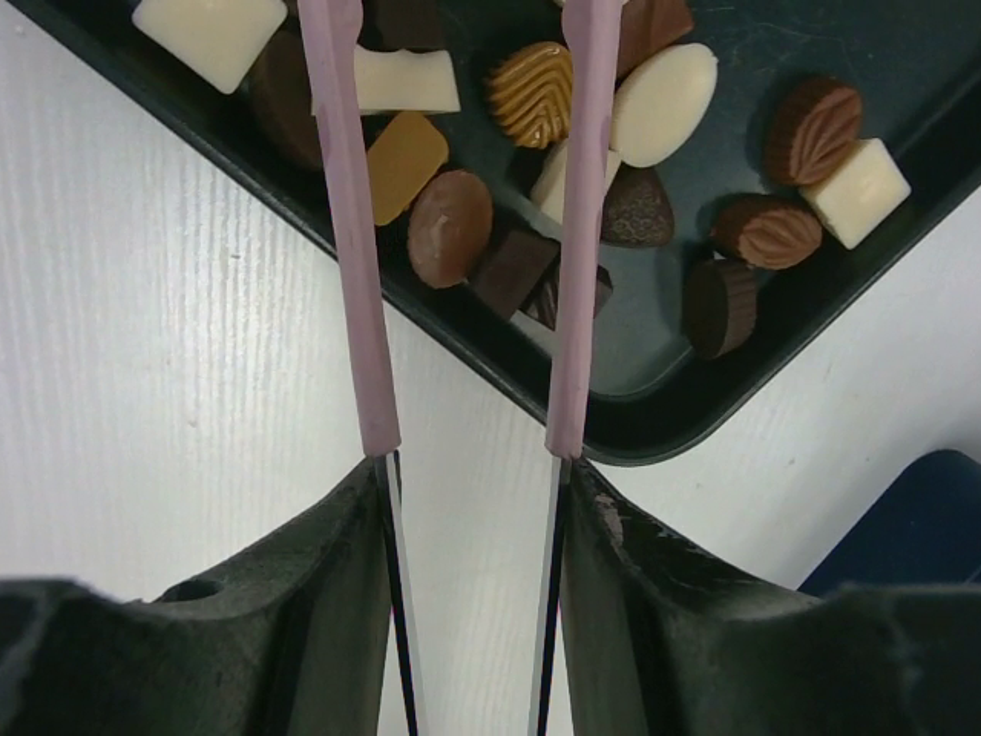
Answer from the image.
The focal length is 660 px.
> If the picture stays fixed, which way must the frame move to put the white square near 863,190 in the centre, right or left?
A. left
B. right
B.
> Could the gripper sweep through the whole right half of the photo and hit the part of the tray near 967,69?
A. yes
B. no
A.
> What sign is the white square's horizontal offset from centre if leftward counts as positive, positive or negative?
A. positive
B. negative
B.
